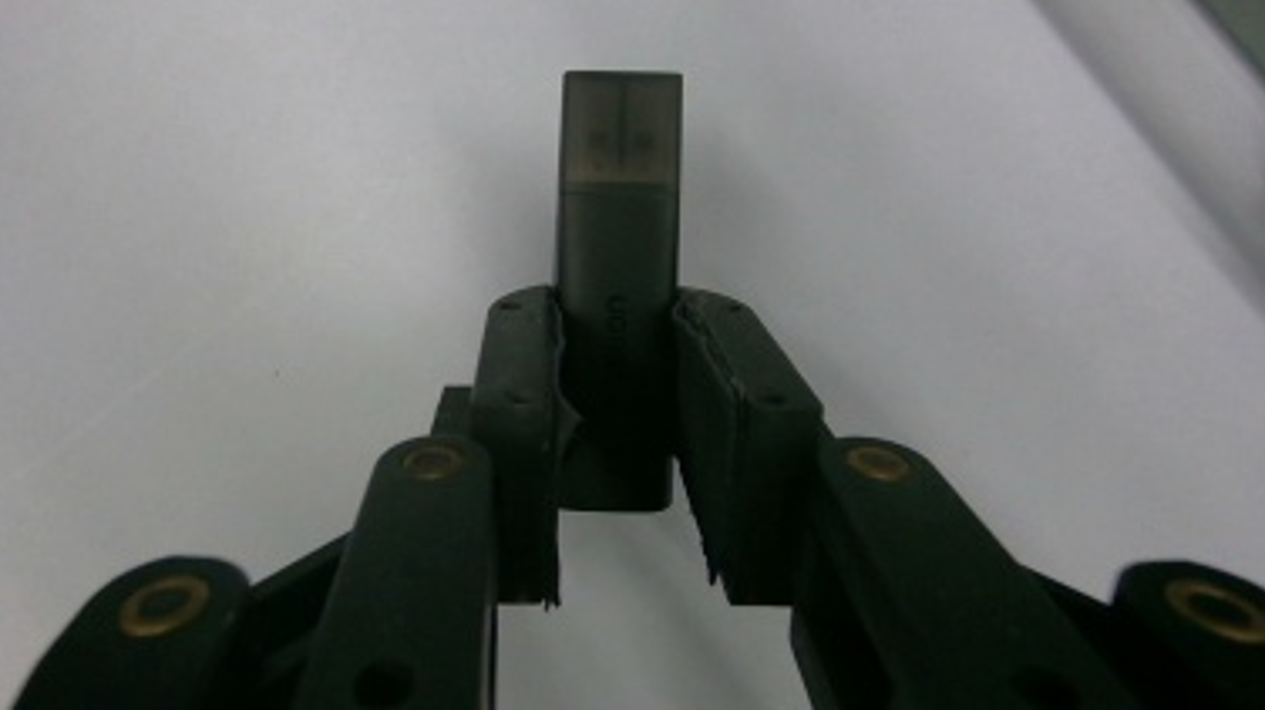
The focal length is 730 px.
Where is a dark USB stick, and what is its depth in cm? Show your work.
Position in the image: (617, 243)
Edge pixels: (612, 510), (621, 76)
Apparent size = √((621 - 612)² + (510 - 76)²) = 434 px
True size ≈ 5.3 cm
Depth = focal length · true size / apparent size = 730 · 5.3 / 434 = 8.9 cm
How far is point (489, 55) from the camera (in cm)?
13.3
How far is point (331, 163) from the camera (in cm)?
13.3
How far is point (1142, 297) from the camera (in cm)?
12.4
